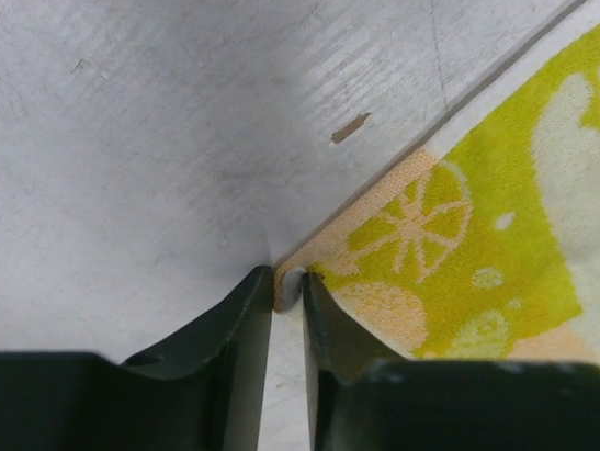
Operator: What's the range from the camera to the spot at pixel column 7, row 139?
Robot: Around 0.111m.
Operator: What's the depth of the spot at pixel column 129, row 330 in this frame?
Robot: The depth is 0.158m.
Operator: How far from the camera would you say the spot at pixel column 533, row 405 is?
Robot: Approximately 0.031m.
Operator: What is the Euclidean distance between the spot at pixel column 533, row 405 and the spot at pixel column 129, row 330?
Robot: That's roughly 0.153m.
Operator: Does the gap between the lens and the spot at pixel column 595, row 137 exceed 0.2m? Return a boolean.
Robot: False
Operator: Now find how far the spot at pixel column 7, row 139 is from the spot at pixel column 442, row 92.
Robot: approx 0.115m
